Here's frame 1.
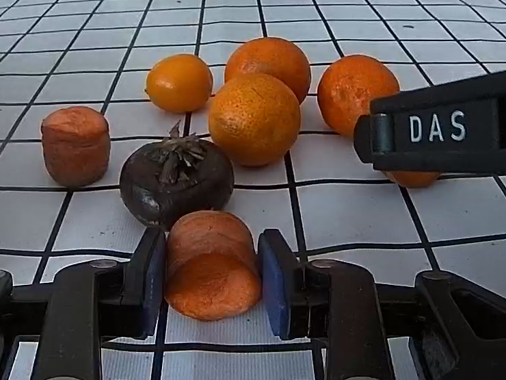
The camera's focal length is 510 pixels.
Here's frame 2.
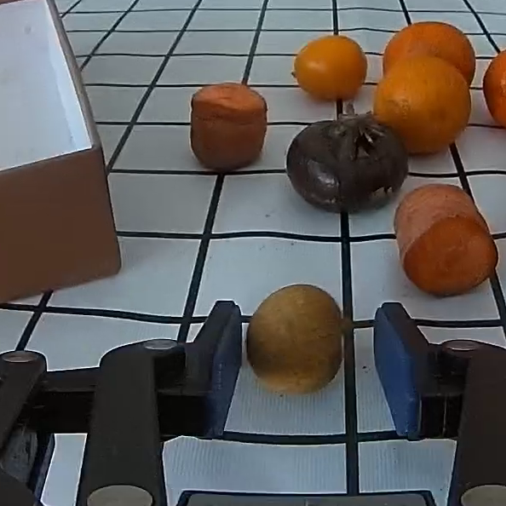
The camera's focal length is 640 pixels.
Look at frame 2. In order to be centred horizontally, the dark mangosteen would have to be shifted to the left.
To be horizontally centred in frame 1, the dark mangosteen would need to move right.
